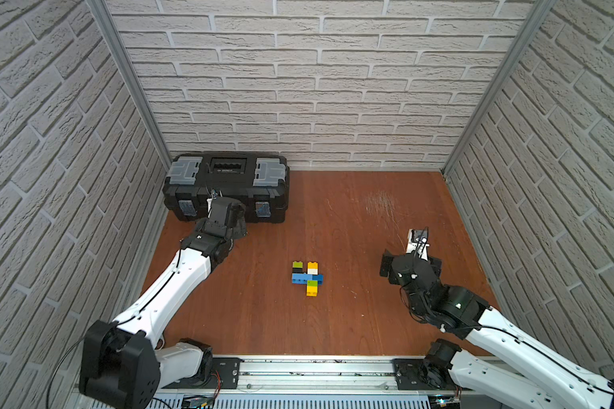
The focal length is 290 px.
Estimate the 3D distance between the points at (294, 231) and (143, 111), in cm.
68.4
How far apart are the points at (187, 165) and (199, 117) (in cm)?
20.9
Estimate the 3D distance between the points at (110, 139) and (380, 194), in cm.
94.7
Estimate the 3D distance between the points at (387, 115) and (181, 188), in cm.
77.0
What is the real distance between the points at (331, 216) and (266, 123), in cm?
43.2
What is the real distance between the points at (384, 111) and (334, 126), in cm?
18.5
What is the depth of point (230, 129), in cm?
112.9
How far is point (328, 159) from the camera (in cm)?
123.8
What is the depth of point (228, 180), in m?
0.955
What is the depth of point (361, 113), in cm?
107.1
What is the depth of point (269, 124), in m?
1.105
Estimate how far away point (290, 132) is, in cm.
113.7
